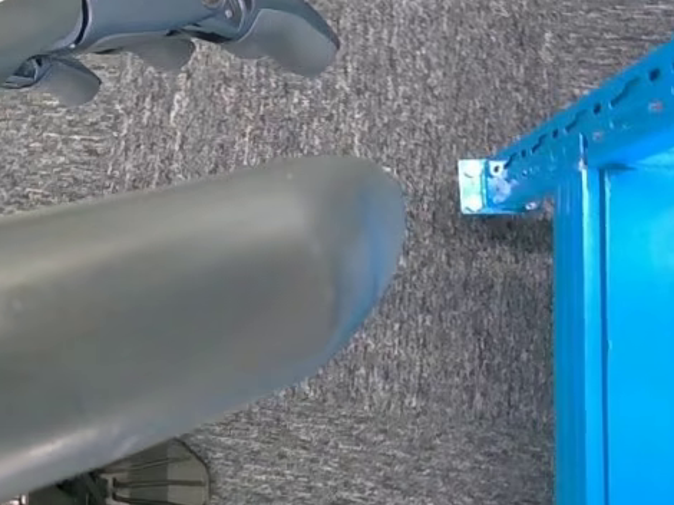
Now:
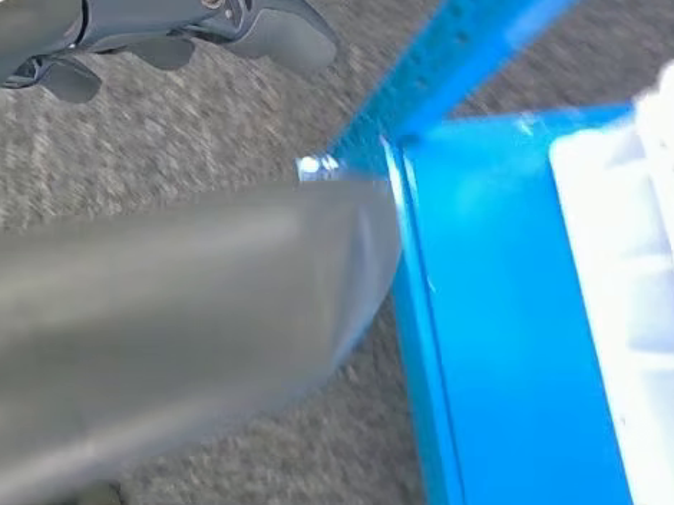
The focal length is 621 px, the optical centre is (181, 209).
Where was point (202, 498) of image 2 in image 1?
[293, 493]
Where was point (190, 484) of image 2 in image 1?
[283, 477]
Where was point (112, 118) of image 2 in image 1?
[256, 84]
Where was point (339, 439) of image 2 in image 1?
[450, 467]
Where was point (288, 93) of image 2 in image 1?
[458, 79]
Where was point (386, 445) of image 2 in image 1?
[503, 484]
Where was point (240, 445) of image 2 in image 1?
[341, 450]
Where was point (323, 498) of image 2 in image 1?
out of view
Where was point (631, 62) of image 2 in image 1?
out of view
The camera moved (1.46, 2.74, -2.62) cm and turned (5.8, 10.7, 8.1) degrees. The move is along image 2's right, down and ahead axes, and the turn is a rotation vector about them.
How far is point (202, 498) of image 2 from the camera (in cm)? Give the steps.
In image 1: (293, 493)
Lens distortion: small
Corrected for the turn = (293, 493) rotated by (-5.8, -10.7, -8.1) degrees = (223, 554)
Disparity in y = 554 - 498 = 56 px
Pixels from centre = 554 - 209 = 345 px
Depth = (focal length * move down - pixels from centre * move ahead) / disparity = (621 * 2.74 - 345 * (-2.62)) / 56 = (1701.54 - (-903.9)) / 56 = 2605.44 / 56 = 46.5 cm
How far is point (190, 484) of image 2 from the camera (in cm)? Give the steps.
In image 1: (283, 477)
Lens distortion: small
Corrected for the turn = (283, 477) rotated by (-5.8, -10.7, -8.1) degrees = (211, 539)
Disparity in y = 539 - 484 = 55 px
Pixels from centre = 539 - 209 = 330 px
Depth = (focal length * move down - pixels from centre * move ahead) / disparity = (621 * 2.74 - 330 * (-2.62)) / 55 = (1701.54 - (-864.6)) / 55 = 2566.14 / 55 = 46.7 cm
